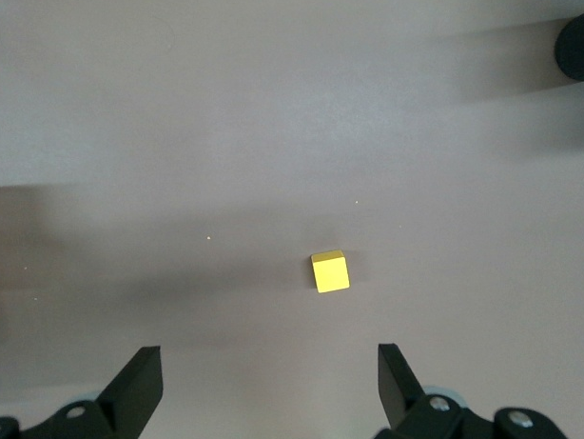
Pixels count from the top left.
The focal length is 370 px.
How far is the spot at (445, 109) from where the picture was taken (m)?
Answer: 0.57 metres.
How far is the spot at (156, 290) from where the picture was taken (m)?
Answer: 0.62 metres.
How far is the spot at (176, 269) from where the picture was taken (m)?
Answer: 0.62 metres.
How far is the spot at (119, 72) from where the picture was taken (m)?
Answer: 0.56 metres.
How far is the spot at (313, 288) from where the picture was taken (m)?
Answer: 0.62 metres.
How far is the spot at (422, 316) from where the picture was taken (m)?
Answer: 0.62 metres.
